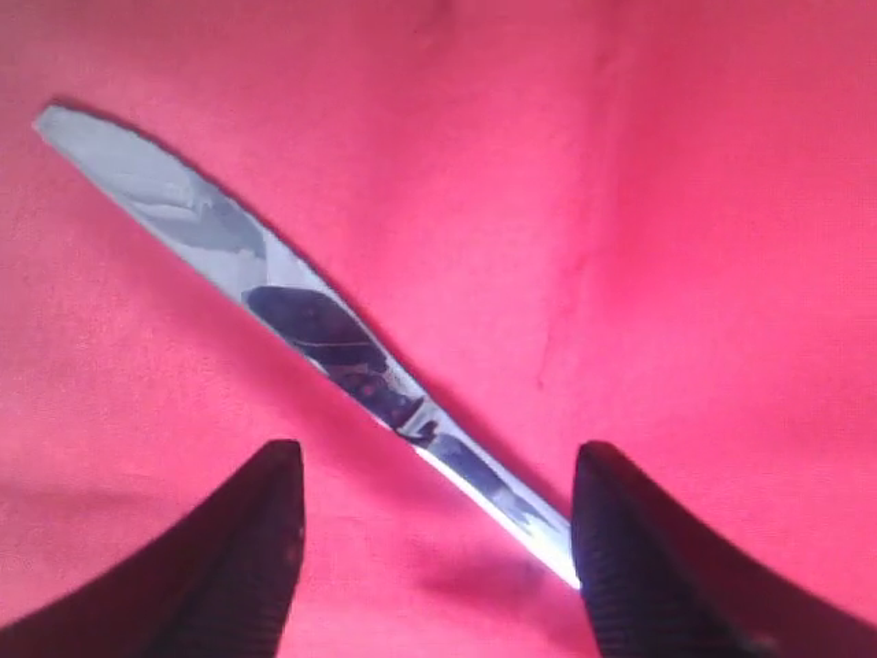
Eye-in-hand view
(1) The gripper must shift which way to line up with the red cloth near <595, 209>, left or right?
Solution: Right.
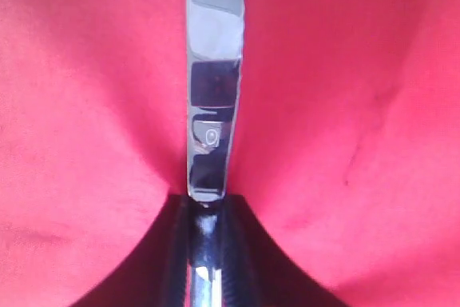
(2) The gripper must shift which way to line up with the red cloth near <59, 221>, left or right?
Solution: Left.
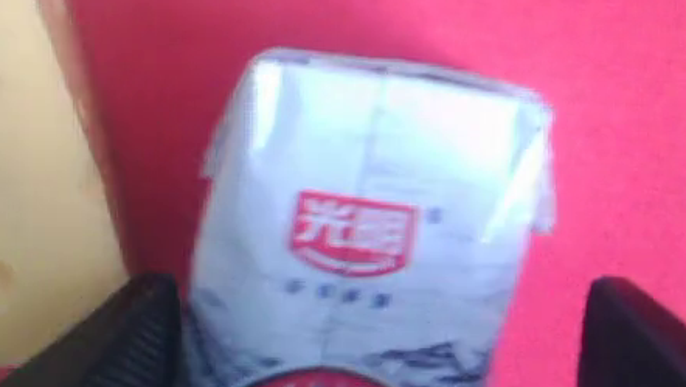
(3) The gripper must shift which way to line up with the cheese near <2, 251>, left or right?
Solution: Left.
